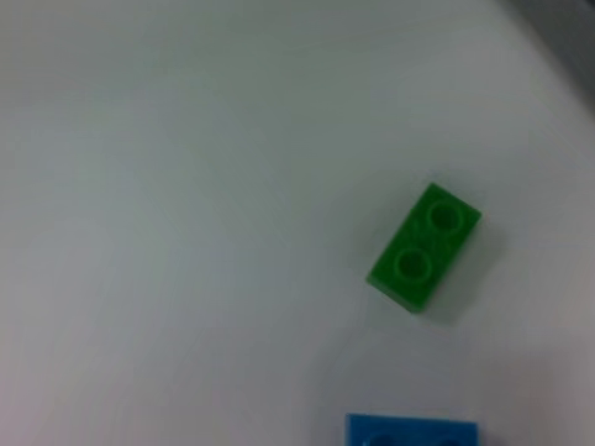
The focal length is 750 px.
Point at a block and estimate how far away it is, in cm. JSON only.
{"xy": [414, 265], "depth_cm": 19.7}
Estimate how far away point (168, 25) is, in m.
0.232
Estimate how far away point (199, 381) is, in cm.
19.9
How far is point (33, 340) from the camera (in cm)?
20.4
